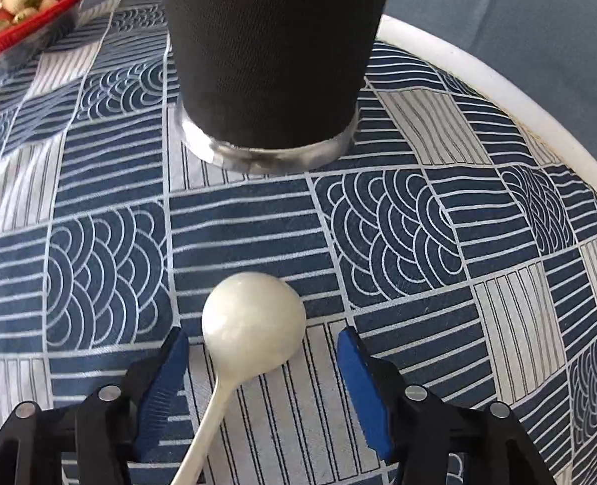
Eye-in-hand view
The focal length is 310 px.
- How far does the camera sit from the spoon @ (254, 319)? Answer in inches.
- 4.4 inches
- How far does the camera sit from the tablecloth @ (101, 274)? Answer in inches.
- 4.9 inches
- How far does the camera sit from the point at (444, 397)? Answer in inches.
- 4.8 inches
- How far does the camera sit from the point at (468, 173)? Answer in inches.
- 7.2 inches
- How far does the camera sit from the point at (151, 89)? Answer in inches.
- 7.2 inches
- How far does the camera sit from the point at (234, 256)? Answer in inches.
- 5.4 inches
